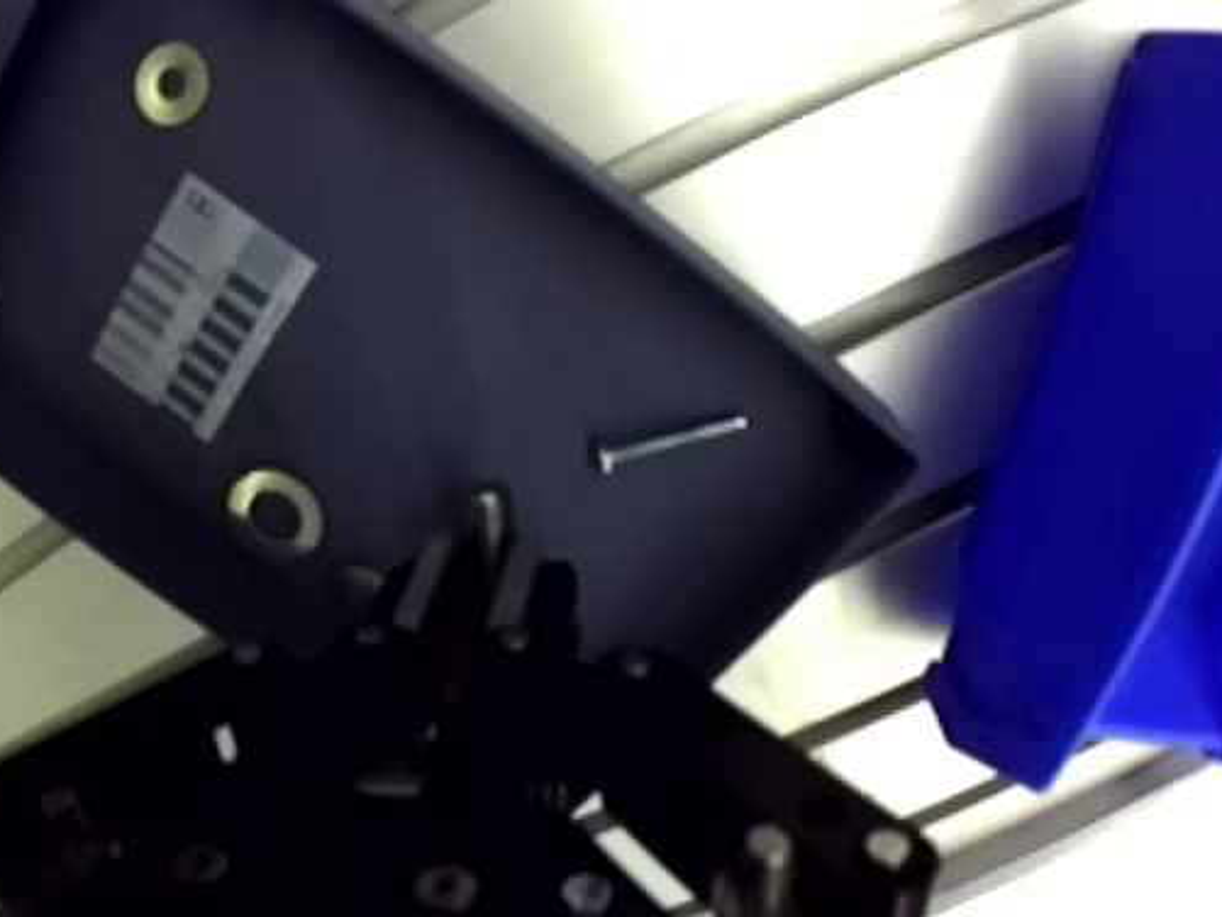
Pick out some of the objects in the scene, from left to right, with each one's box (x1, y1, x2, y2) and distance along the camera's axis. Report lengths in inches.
- silver metal bolt: [473, 490, 510, 576], 7.1 in
- silver metal bolt: [595, 415, 751, 476], 7.6 in
- silver metal bolt: [866, 827, 912, 871], 3.7 in

